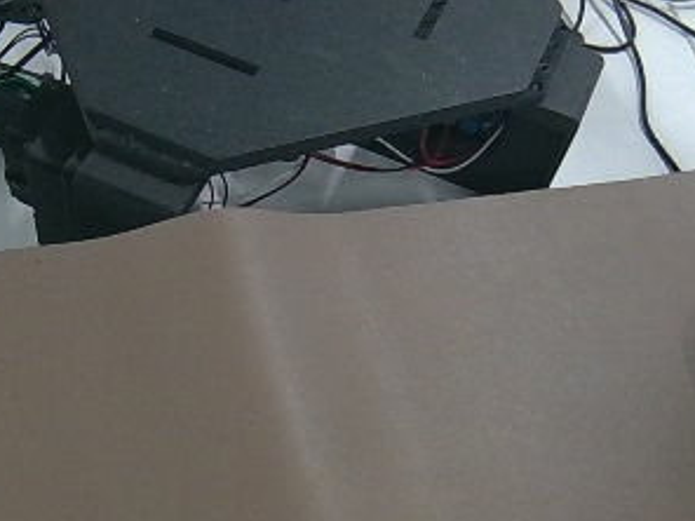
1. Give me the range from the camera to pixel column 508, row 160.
24.2 in
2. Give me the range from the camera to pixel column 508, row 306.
18.7 in
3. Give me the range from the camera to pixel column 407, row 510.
16.2 in
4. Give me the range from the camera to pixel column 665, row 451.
17.5 in
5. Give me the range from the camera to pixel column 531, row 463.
17.0 in
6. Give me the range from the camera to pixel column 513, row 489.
16.7 in
